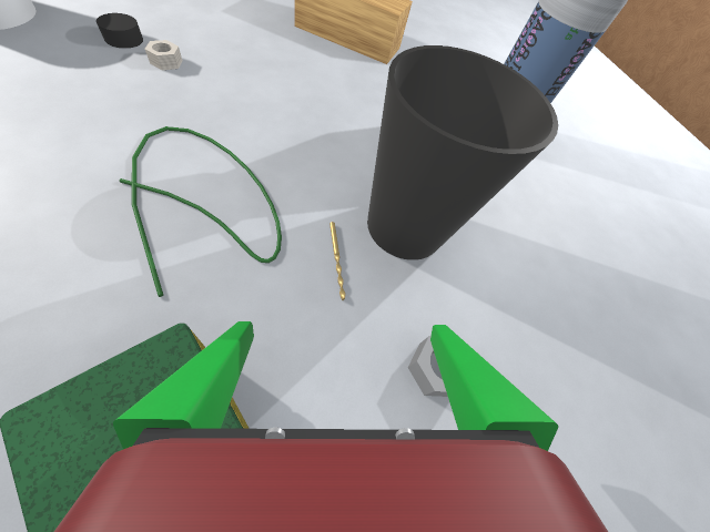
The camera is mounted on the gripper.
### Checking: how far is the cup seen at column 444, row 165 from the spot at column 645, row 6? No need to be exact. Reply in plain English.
The 3D distance between the cup seen at column 444, row 165 and the spot at column 645, row 6 comes to 613 mm.

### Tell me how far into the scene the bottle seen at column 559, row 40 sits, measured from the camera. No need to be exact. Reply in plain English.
The bottle seen at column 559, row 40 lies at roughly 249 mm from the camera.

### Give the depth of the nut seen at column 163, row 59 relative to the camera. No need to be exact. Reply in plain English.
The estimated depth of the nut seen at column 163, row 59 from the camera is 293 mm.

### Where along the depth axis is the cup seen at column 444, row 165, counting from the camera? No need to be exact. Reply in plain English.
The camera is separated from the cup seen at column 444, row 165 by 148 mm.

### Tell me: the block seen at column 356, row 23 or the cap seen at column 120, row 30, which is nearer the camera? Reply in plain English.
In this photo, of the block seen at column 356, row 23 and the cap seen at column 120, row 30, the one closer to the camera is the cap.

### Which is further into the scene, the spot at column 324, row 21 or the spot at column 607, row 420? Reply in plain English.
Of the spot at column 324, row 21 and the spot at column 607, row 420, the camera is farther from the spot at column 324, row 21.

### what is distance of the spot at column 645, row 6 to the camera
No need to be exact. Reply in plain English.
Looking through the camera, the spot at column 645, row 6 is about 467 mm away.

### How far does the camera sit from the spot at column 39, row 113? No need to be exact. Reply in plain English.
The spot at column 39, row 113 lies at roughly 246 mm from the camera.

